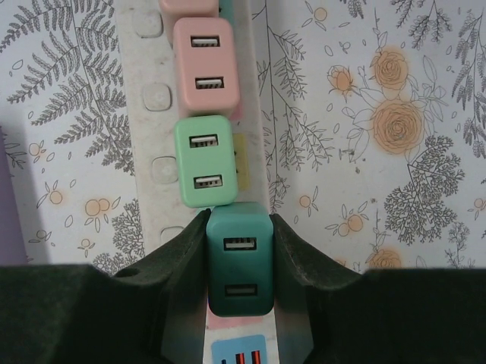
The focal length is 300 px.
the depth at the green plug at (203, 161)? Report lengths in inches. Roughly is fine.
5
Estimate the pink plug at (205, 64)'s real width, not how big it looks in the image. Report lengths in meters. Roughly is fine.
0.03
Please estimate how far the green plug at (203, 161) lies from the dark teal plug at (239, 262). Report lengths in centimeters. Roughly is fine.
5
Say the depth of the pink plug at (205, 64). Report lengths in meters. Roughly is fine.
0.13
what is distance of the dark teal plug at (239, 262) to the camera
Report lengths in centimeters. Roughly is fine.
11
